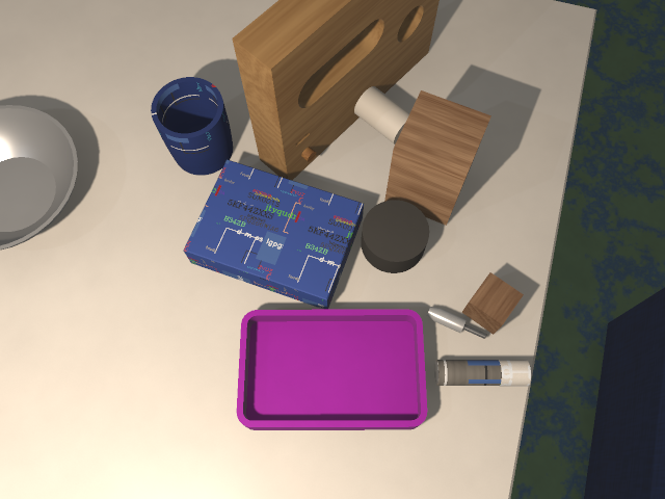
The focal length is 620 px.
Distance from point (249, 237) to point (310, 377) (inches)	4
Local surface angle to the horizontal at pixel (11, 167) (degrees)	0
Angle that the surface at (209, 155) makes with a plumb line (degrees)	2
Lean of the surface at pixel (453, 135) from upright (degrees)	90
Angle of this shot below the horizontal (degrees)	69
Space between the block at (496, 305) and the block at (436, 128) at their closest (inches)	2
